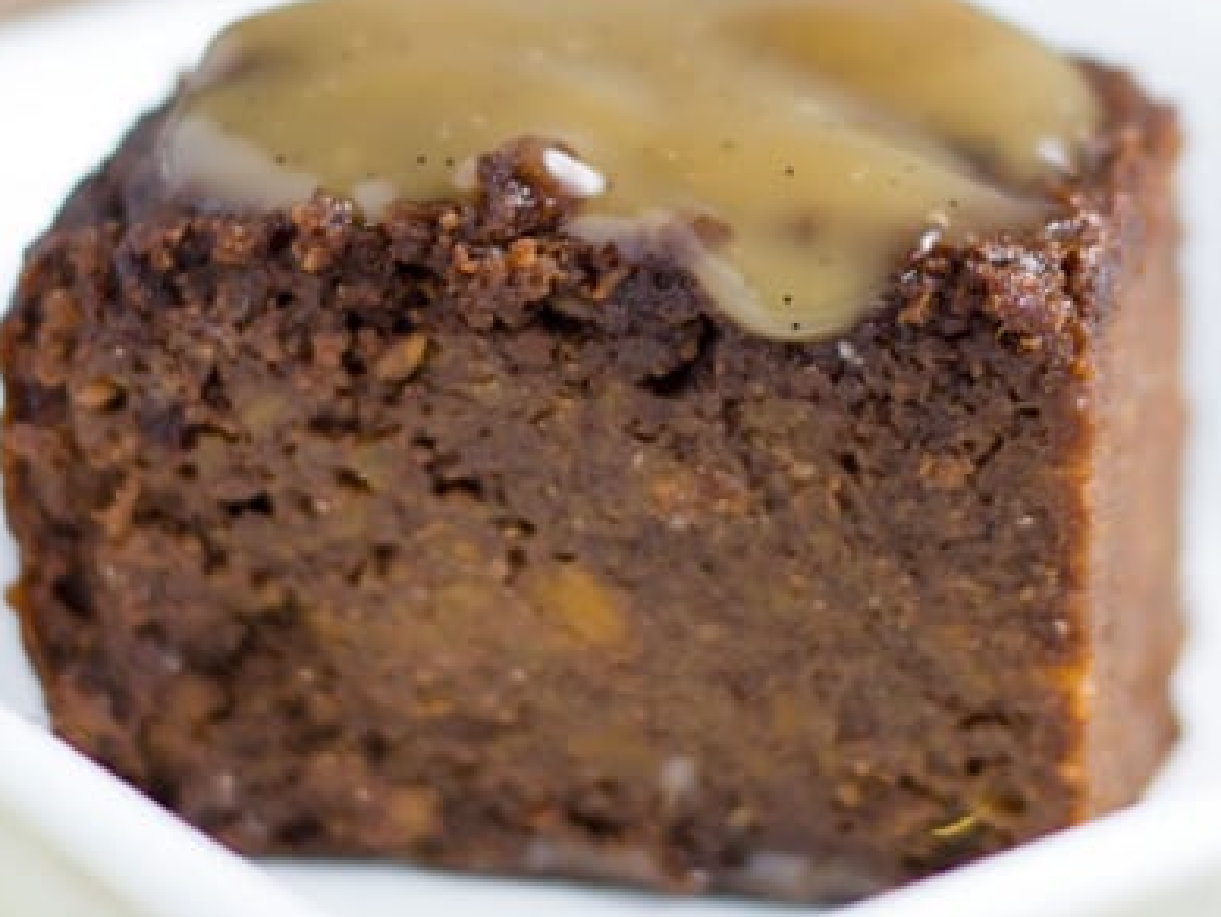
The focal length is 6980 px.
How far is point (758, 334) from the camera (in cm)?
32.6
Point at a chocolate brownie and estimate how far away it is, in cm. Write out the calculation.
Location: (613, 438)
Edges: (10, 447), (1181, 428)
Size in the image = √((1181 − 10)² + (447 − 428)²) = 1171 px
True size ≈ 5.6 cm
Depth = focal length × true size ÷ size in the image = 6980 × 5.6 ÷ 1171 = 33.4 cm
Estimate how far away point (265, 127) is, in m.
0.332
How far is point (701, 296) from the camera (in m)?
0.325
